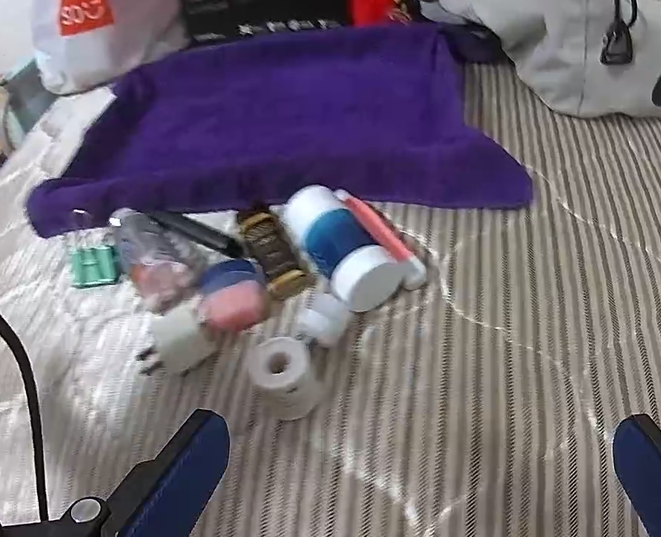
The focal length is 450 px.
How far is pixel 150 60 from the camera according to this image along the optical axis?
505 millimetres

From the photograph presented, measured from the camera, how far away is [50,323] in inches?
11.47

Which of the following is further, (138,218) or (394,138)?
(394,138)

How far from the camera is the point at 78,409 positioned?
244 mm

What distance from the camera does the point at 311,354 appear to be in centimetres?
23.9

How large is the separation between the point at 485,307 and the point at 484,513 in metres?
0.11

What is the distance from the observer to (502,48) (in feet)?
1.14

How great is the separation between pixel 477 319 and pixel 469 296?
0.02 m

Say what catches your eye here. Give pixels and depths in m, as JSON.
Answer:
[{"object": "pink-and-blue case", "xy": [229, 299], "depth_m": 0.249}, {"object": "white-and-blue bottle", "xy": [343, 248], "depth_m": 0.239}, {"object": "purple towel", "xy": [281, 123], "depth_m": 0.368}, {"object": "green binder clip", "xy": [94, 266], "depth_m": 0.298}, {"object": "tape roll", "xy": [285, 373], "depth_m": 0.200}, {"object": "grey Nike bag", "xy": [618, 13], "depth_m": 0.243}]

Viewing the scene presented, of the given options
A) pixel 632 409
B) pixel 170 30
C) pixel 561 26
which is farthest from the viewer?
pixel 170 30

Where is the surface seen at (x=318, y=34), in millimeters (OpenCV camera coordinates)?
(-21, -230, 405)

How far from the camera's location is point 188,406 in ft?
0.76

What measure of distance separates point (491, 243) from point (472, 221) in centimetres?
2.1

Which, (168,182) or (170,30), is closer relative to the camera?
(168,182)

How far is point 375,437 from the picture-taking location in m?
0.21

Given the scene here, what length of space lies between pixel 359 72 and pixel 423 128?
112 mm

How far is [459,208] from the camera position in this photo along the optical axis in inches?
11.09

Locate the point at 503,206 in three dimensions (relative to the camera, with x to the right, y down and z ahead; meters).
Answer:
(0.110, -0.041, 0.274)
